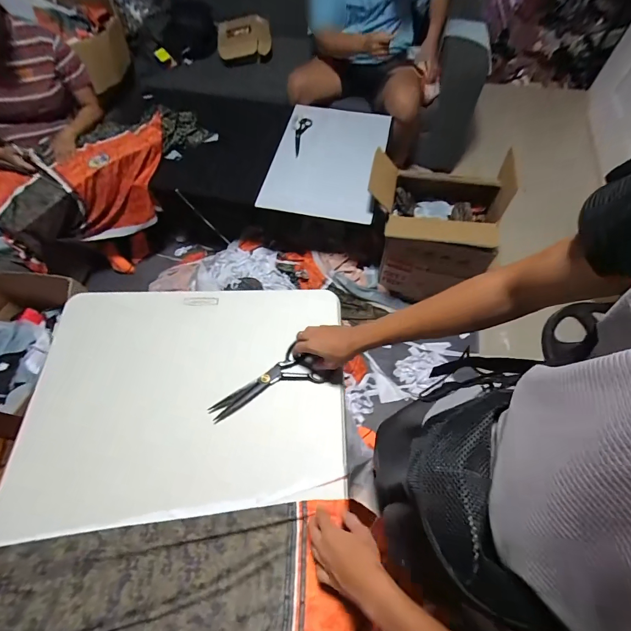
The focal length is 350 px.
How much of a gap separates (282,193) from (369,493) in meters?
1.219

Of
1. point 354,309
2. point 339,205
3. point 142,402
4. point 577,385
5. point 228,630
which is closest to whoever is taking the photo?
point 577,385

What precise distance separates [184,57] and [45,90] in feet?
2.155

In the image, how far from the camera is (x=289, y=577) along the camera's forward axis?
0.538m

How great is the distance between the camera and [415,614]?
37.0cm

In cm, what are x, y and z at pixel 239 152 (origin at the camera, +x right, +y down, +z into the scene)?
(-32.2, -69.5, 148.5)

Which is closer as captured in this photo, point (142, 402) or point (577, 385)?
point (577, 385)

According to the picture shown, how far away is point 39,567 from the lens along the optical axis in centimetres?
54.6

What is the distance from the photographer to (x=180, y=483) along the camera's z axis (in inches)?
25.79

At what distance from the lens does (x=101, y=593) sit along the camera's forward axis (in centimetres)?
53.4

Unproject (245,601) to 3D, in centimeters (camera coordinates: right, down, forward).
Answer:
(-10.4, 42.7, 52.0)

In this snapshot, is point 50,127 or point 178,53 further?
point 178,53

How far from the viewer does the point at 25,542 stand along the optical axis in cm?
55.8

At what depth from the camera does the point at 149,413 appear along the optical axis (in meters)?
0.694

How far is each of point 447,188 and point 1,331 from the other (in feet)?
5.231

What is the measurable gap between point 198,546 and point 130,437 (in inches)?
9.70

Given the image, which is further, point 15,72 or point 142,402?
point 15,72

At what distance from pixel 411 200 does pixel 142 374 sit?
3.457 ft

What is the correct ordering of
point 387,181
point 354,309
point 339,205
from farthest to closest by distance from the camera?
point 339,205
point 354,309
point 387,181

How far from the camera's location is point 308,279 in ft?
4.892

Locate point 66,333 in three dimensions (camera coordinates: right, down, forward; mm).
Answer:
(-513, 38, 716)

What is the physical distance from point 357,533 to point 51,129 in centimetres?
165.9

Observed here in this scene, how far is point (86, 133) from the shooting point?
4.337 ft
